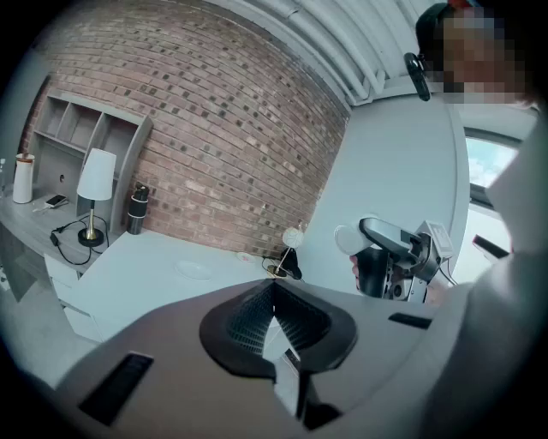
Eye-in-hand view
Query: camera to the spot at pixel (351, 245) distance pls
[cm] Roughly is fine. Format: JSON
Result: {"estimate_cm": 18}
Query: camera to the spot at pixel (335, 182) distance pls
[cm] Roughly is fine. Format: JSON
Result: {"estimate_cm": 117}
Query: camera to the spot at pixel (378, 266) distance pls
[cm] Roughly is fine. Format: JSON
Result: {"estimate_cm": 18}
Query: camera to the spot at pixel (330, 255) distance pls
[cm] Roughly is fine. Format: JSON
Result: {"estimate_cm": 102}
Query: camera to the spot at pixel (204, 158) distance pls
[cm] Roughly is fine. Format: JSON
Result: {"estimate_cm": 67}
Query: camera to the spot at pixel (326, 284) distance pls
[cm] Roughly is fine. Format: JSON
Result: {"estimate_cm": 96}
